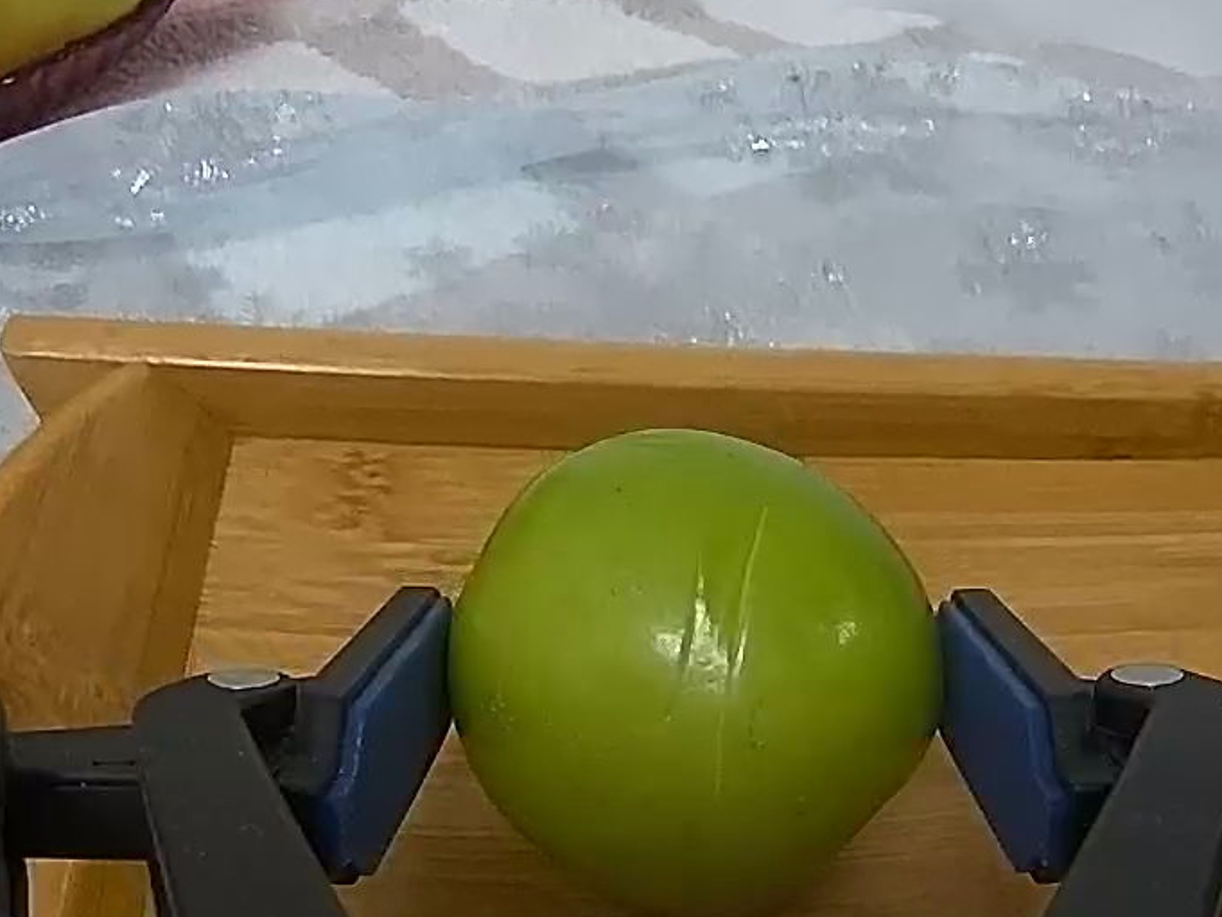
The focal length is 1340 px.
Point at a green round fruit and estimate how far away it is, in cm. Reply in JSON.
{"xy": [695, 652], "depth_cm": 12.7}
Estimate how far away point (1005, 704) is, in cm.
11.6
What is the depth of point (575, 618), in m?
0.131
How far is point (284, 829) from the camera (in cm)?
7.8
